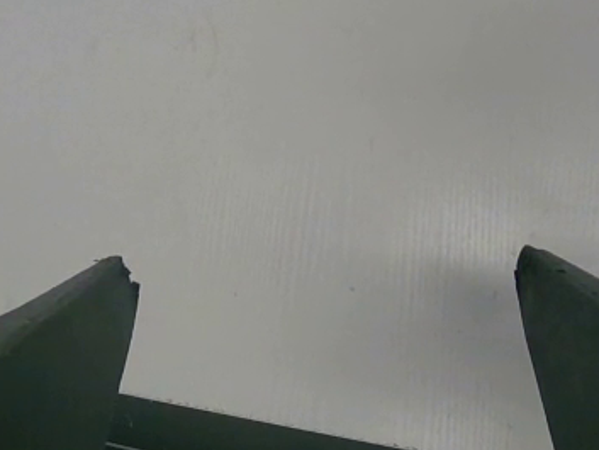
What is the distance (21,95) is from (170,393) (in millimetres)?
235

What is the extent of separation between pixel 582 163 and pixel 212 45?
0.770 ft

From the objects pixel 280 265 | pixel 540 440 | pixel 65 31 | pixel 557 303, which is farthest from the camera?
pixel 65 31

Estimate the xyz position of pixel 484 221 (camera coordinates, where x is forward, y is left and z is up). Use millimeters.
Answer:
(354, -100, 2)

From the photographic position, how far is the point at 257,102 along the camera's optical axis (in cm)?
40.6

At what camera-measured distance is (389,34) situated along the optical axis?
37.8cm

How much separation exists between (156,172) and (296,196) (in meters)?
0.098

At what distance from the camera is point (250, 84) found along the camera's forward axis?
40.9 cm

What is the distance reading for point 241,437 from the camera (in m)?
0.401

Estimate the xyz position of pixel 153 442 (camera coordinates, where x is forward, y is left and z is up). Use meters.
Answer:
(0.422, 0.090, -0.134)

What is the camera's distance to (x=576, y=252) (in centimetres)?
33.6

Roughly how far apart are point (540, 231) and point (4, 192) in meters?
0.361

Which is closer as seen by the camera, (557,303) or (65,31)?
(557,303)

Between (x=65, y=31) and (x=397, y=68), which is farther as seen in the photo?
(x=65, y=31)

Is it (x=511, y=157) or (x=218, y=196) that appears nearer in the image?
(x=511, y=157)

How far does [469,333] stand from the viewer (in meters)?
0.354

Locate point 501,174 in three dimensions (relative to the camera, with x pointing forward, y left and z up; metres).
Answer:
(0.352, -0.109, 0.028)

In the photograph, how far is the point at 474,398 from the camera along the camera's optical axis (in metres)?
0.352

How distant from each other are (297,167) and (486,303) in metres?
0.133

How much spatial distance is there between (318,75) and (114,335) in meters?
0.282

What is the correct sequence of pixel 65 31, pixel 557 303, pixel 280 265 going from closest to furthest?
pixel 557 303, pixel 280 265, pixel 65 31

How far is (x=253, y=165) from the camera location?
0.405m

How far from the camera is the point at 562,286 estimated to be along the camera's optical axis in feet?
0.387
